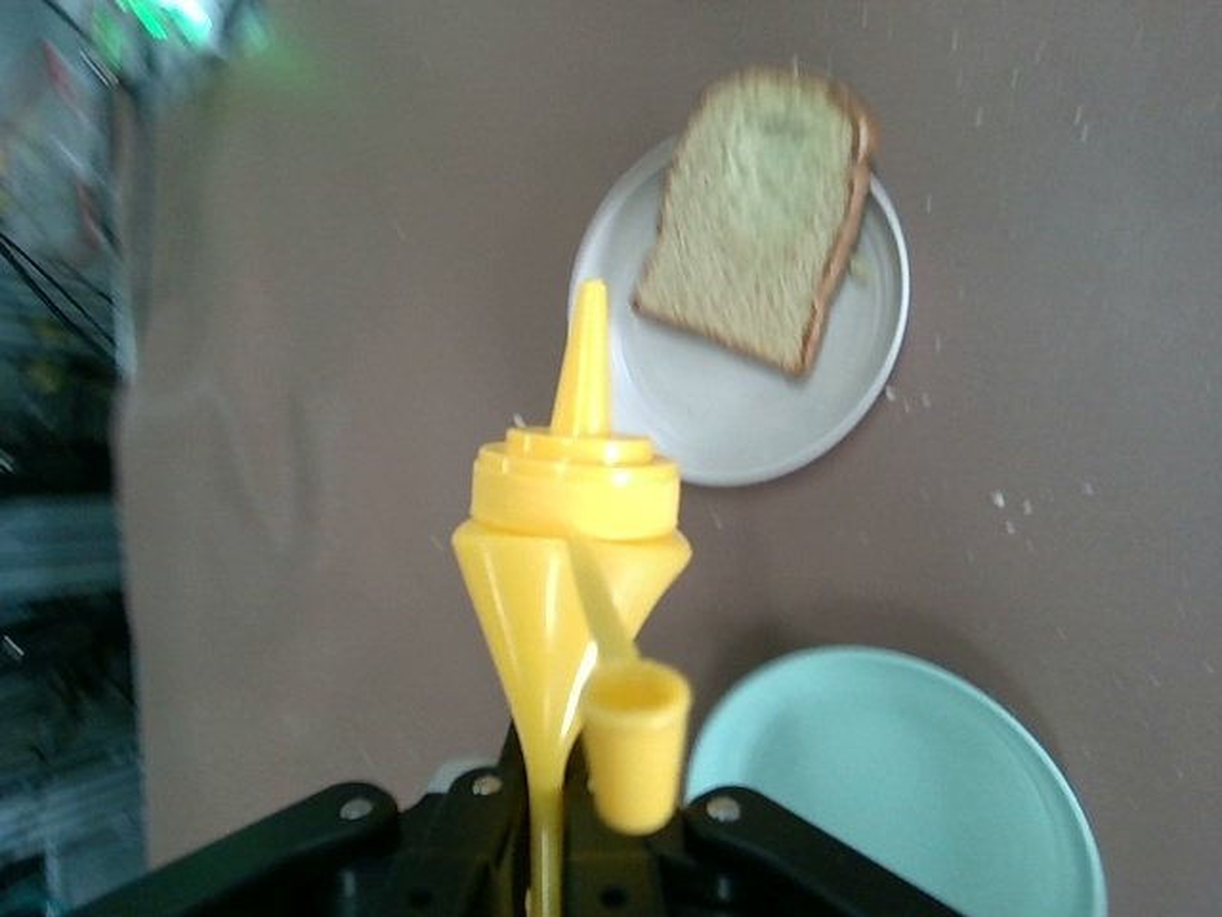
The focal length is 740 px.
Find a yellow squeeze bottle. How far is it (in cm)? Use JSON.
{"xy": [562, 488], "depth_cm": 13.7}
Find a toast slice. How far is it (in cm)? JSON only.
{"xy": [766, 191], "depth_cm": 38.5}
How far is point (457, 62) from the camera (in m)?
0.543
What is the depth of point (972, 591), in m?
0.364
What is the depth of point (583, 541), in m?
0.137
